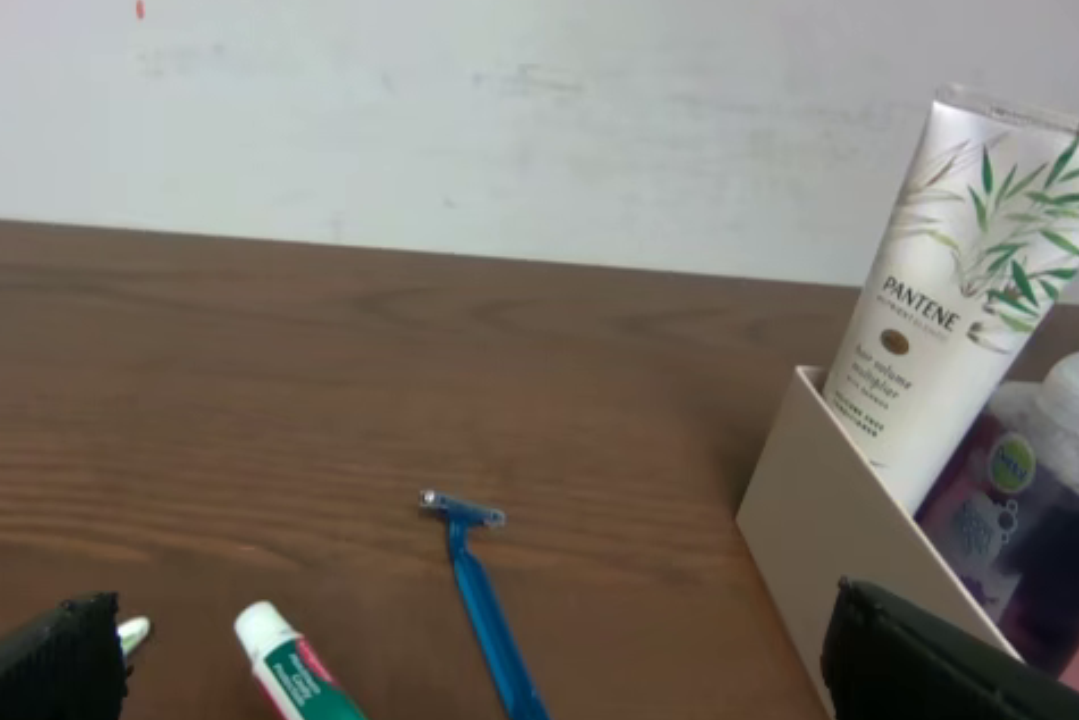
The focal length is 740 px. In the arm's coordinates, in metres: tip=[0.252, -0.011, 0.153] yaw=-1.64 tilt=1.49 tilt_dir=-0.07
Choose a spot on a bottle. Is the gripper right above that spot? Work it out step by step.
Bottle: at (1052, 503)
Spot straight below the gripper: below the picture
Offset right in the picture ≈ 0.218 m
Offset up in the picture ≈ 0.132 m
Picture right, in the arm's axes = (cos(yaw), sin(yaw)) = (cos(-1.64), sin(-1.64)) = (-0.069, -0.998)
Picture up, in the arm's axes = (-sin(yaw), cos(yaw)) = (0.998, -0.069)
Move = offset right × picture right + offset up × picture up = 0.218 × (-0.069, -0.998) + 0.132 × (0.998, -0.069) = (0.117, -0.227) m
Target = tip + move = (0.252, -0.011) + (0.117, -0.227) = (0.369, -0.238) m
Length of the move = √(0.117² + (-0.227)²) = 0.255 m
Lined up (within 0.02 m)? 0.255 ≥ 0.02, so no
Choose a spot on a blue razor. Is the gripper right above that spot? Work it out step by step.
Blue razor: at (462, 514)
Spot straight below the gripper: below the picture
Offset right in the picture ≈ 0.020 m
Offset up in the picture ≈ 0.201 m
Picture right, in the arm's axes = (cos(yaw), sin(yaw)) = (cos(-1.64), sin(-1.64)) = (-0.069, -0.998)
Picture up, in the arm's axes = (-sin(yaw), cos(yaw)) = (0.998, -0.069)
Move = offset right × picture right + offset up × picture up = 0.020 × (-0.069, -0.998) + 0.201 × (0.998, -0.069) = (0.199, -0.034) m
Target = tip + move = (0.252, -0.011) + (0.199, -0.034) = (0.451, -0.045) m
Length of the move = √(0.199² + (-0.034)²) = 0.202 m
Lined up (within 0.02 m)? 0.202 ≥ 0.02, so no
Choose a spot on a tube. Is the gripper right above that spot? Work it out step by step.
Tube: at (1023, 180)
Spot straight below the gripper: below the picture
Offset right in the picture ≈ 0.177 m
Offset up in the picture ≈ 0.168 m
Picture right, in the arm's axes = (cos(yaw), sin(yaw)) = (cos(-1.64), sin(-1.64)) = (-0.069, -0.998)
Picture up, in the arm's axes = (-sin(yaw), cos(yaw)) = (0.998, -0.069)
Move = offset right × picture right + offset up × picture up = 0.177 × (-0.069, -0.998) + 0.168 × (0.998, -0.069) = (0.155, -0.188) m
Target = tip + move = (0.252, -0.011) + (0.155, -0.188) = (0.407, -0.199) m
Length of the move = √(0.155² + (-0.188)²) = 0.244 m
Lined up (within 0.02 m)? 0.244 ≥ 0.02, so no
